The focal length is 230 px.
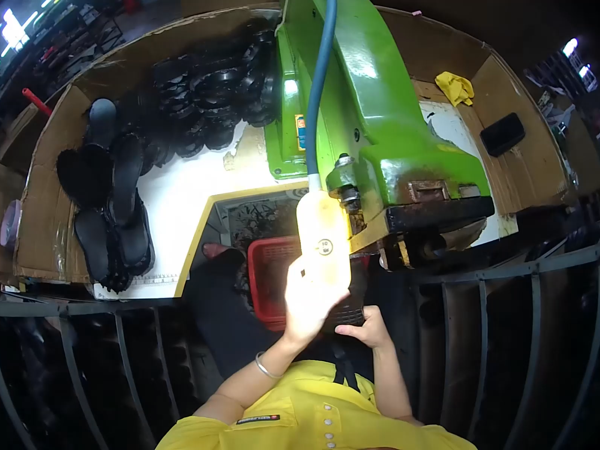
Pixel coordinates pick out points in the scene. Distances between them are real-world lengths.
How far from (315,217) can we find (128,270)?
42.8 cm

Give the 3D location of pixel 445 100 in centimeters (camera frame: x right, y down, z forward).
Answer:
(50.7, -42.8, 59.0)

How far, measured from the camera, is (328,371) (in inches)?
15.77

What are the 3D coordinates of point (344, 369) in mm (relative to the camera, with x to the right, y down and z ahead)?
(100, 309, 418)

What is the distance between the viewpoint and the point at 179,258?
42.4 cm

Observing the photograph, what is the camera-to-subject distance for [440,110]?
0.574m

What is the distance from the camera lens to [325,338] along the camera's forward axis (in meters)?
0.588

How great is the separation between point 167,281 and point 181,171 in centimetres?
25.1

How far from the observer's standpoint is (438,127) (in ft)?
1.792

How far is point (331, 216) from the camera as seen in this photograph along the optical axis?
156 mm

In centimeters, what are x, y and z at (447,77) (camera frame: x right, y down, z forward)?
(51.0, -49.9, 54.2)

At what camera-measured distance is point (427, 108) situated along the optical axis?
1.855ft

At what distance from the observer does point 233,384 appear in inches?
12.62

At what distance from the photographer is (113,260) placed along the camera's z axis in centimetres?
35.2

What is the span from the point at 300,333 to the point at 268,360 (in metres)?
0.083
